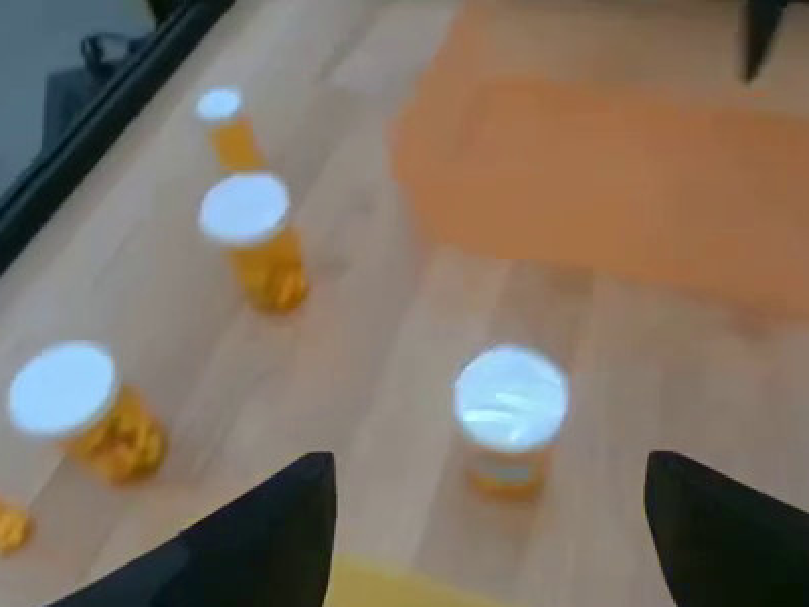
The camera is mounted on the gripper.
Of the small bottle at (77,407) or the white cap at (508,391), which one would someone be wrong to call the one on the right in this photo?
the small bottle
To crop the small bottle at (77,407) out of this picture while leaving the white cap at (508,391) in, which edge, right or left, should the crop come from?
left
